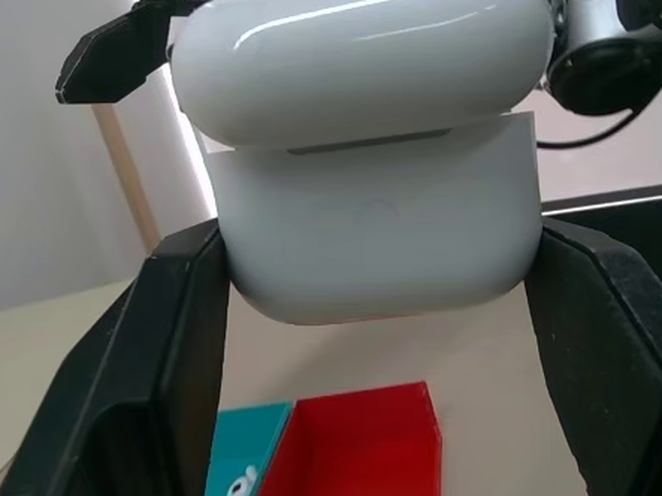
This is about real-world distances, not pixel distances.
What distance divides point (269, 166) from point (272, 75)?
17 millimetres

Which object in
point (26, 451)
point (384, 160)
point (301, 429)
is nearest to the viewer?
point (26, 451)

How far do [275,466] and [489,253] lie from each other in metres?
0.22

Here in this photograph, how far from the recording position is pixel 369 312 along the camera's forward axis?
91 mm

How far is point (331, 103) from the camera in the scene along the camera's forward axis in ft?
0.24

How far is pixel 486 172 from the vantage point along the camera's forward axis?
8.5 centimetres

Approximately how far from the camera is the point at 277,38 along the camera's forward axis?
2.80 inches

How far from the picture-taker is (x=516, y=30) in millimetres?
71

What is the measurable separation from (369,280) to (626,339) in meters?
0.04

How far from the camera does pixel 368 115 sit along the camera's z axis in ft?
0.25

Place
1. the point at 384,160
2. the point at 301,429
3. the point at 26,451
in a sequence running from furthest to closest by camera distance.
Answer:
the point at 301,429 → the point at 384,160 → the point at 26,451

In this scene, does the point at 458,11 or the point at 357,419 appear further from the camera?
the point at 357,419

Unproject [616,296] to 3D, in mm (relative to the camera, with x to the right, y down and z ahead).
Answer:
(34, 6, 70)

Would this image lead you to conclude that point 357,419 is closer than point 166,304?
No

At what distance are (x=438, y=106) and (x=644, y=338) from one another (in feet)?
0.12

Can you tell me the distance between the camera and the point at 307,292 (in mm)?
90

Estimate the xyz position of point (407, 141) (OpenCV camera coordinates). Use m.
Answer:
(0.011, -0.015, 0.084)

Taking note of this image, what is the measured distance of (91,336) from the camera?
0.07 m

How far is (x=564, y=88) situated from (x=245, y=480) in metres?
0.29

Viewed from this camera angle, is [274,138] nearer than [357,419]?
Yes

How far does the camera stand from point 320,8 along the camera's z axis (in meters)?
0.07

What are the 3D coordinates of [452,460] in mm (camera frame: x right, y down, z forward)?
(58, 101, 288)

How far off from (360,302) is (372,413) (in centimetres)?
23.9
